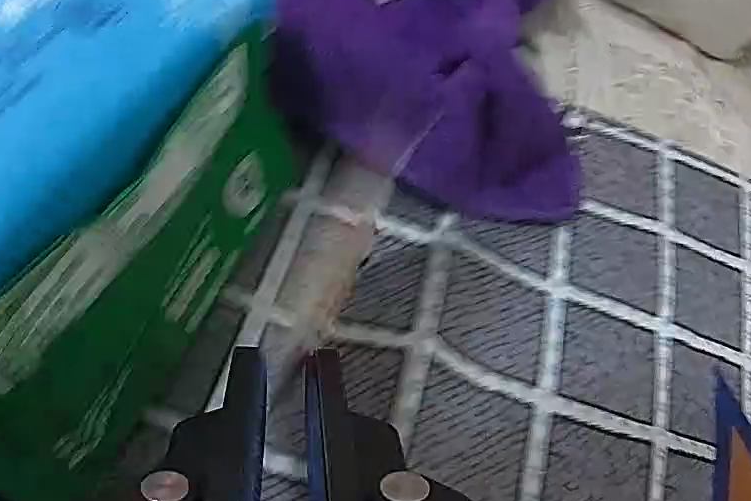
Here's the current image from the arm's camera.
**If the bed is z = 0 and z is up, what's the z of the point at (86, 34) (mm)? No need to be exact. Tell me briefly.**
It's 55 mm up.

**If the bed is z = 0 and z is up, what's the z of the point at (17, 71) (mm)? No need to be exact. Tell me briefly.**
It's 55 mm up.

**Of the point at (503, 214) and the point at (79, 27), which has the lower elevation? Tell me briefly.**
The point at (503, 214) is lower.

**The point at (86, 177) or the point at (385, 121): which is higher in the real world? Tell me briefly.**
The point at (86, 177) is higher.

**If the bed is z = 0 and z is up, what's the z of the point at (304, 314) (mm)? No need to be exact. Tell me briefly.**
Its height is 0 mm.

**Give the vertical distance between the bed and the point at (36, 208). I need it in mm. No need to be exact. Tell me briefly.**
Its height is 51 mm.

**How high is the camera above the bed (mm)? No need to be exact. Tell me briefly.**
It's 136 mm up.

